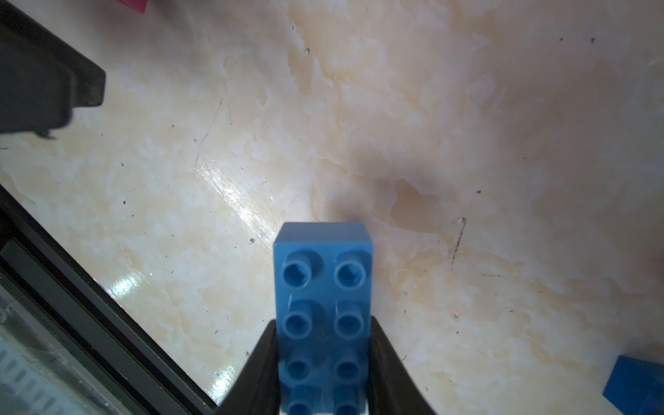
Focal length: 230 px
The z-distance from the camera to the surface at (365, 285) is 7.8 centimetres.
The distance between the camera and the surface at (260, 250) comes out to 16.9 centimetres.
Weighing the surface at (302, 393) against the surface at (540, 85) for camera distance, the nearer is the surface at (302, 393).
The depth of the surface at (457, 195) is 15.4 centimetres.
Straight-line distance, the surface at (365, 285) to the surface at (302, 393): 4.1 centimetres.
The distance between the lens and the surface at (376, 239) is 16.2 centimetres.
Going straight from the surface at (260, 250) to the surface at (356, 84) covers 12.4 centimetres.
